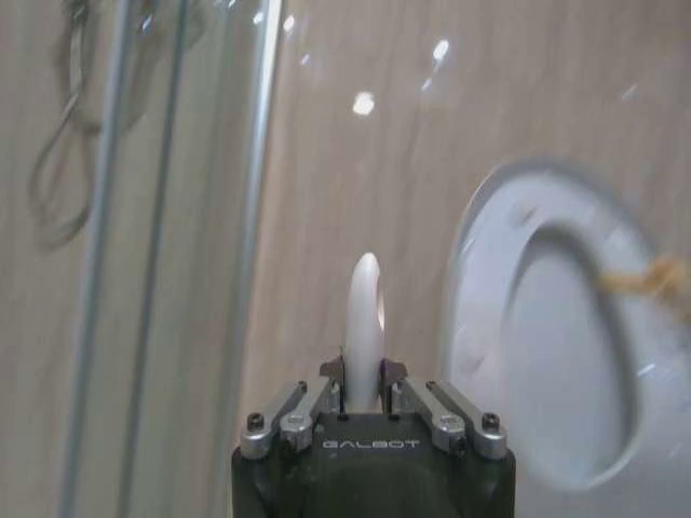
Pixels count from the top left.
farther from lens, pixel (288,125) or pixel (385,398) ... pixel (288,125)
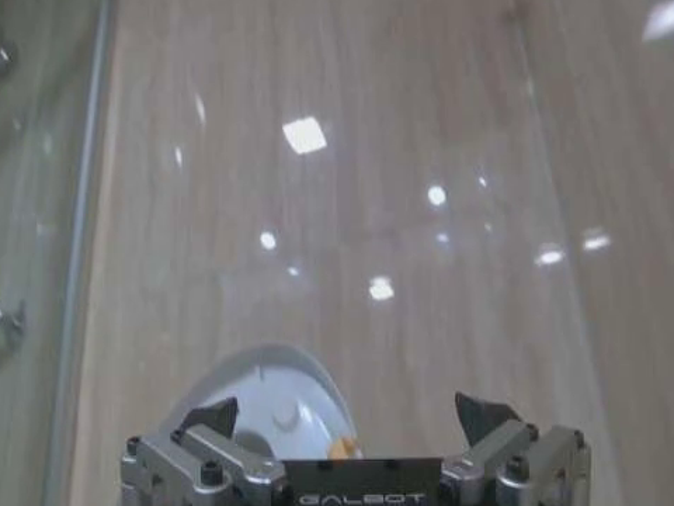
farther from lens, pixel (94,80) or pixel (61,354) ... pixel (94,80)
